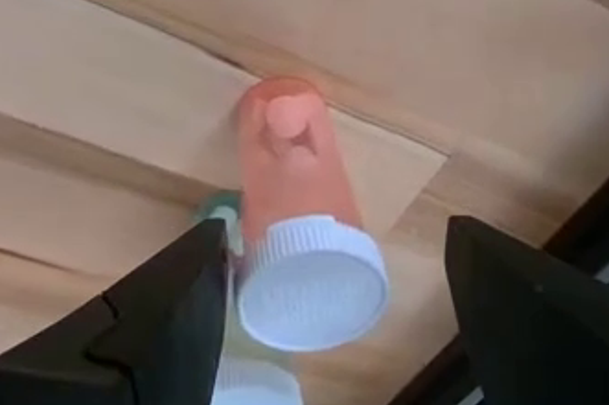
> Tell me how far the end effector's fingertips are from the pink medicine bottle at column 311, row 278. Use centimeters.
About 1.2 cm straight-line.
